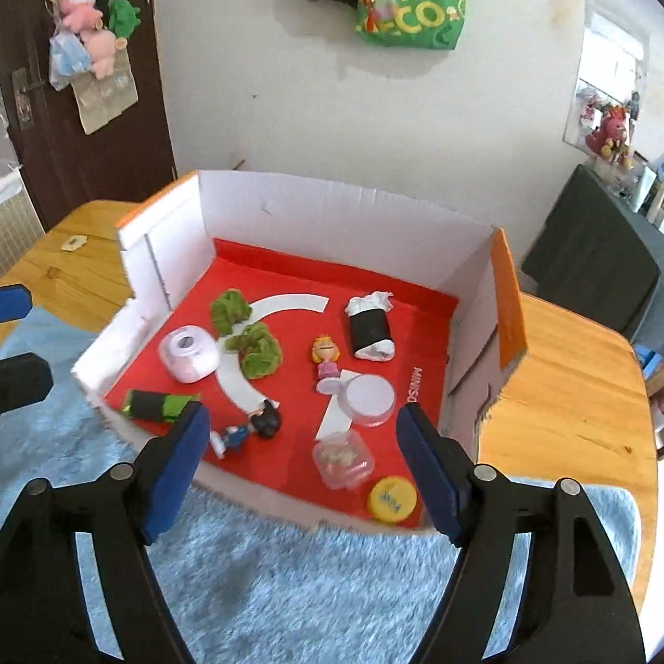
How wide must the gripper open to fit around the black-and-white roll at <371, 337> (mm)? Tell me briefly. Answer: Looks like 33 mm.
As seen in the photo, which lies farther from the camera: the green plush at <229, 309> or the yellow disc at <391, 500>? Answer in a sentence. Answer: That's the green plush.
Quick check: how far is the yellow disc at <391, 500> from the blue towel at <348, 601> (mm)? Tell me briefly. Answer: Best guess: 79 mm.
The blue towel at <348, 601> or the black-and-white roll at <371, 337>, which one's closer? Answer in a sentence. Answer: It's the blue towel.
